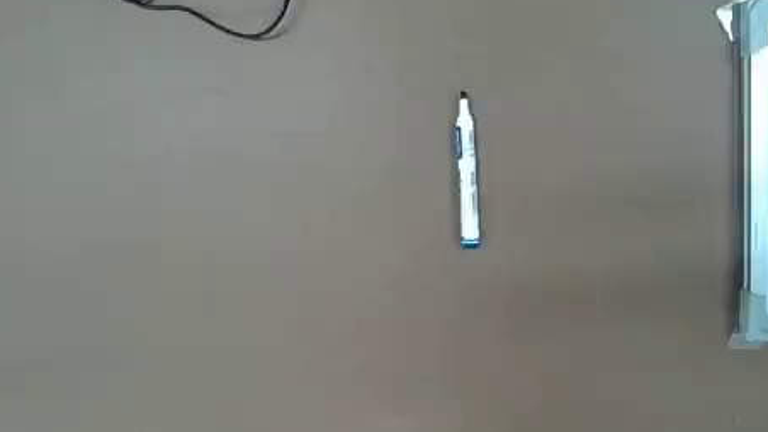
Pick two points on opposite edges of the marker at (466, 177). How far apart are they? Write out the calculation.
Real span ≈ 13.5 cm
Endpoints: (462, 92), (471, 247)
Span in the image = √((471 − 462)² + (247 − 92)²) = 155 px
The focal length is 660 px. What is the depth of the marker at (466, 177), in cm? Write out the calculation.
Distance from the camera = focal length × real span ÷ span in the image = 660 × 13.5 ÷ 155 = 57.5 cm
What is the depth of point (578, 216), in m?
0.587
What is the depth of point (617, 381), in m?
0.607
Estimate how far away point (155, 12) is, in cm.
57.9
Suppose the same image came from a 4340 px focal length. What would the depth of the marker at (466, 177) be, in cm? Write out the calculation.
Distance from the camera = focal length × real span ÷ span in the image = 4340 × 13.5 ÷ 155 = 378.0 cm
